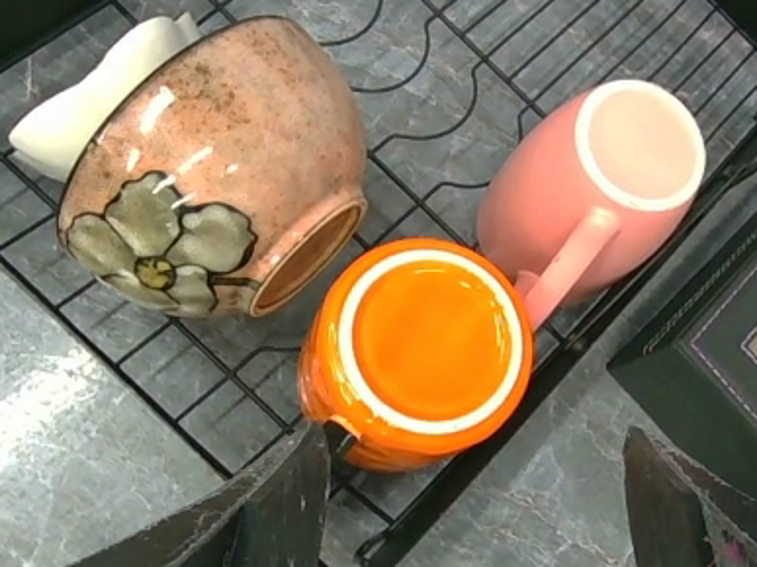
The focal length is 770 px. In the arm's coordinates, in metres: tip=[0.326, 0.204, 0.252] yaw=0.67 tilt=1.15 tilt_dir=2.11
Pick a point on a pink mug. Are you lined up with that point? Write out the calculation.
Pink mug: at (597, 167)
Going straight down, the gripper lands at: (342, 514)
Offset right in the image ≈ 0.079 m
Offset up in the image ≈ 0.127 m
Image right, in the arm's axes = (cos(yaw), sin(yaw)) = (cos(0.67), sin(0.67)) = (0.784, 0.621)
Image up, in the arm's axes = (-sin(yaw), cos(yaw)) = (-0.621, 0.784)
Move = offset right × image right + offset up × image up = 0.079 × (0.784, 0.621) + 0.127 × (-0.621, 0.784) = (-0.017, 0.149) m
Goal = tip + move = (0.326, 0.204) + (-0.017, 0.149) = (0.309, 0.353) m
Length of the move = √((-0.017)² + 0.149²) = 0.150 m
Lined up (within 0.02 m)? 0.150 ≥ 0.02, so no
